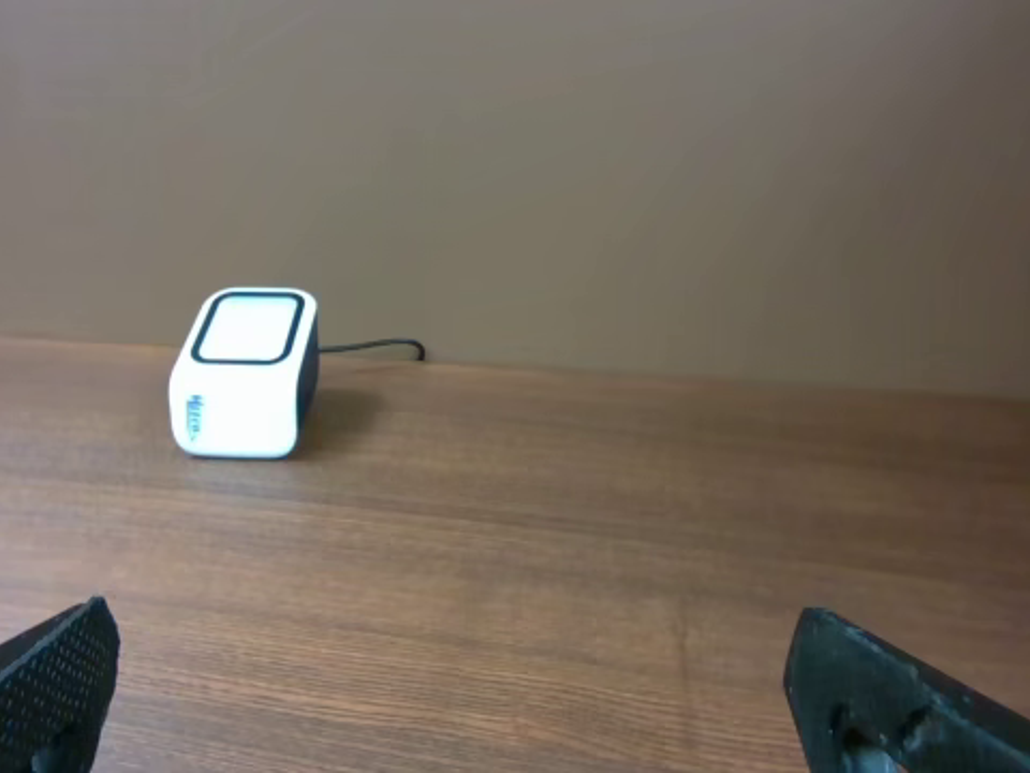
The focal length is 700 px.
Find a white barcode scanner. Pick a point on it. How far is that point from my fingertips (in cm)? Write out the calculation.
Where the fingertips would meet: at (451, 640), depth ≈ 9.5 cm
White barcode scanner: at (241, 383), depth ≈ 47.6 cm
Forward = object depth - fingertip depth = 47.6 - 9.5 = 38.1 cm
Right of the fingertips ≈ -14.4 cm
Down from the fingertips ≈ -3.5 cm
Total distance = sqrt(forward^2 + right^2 + down^2) = sqrt(38.1^2 + (-14.4)^2 + (-3.5)^2) = 40.9 cm
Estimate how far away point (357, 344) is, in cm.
65.9
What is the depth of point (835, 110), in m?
0.52
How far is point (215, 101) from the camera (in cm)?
58.2
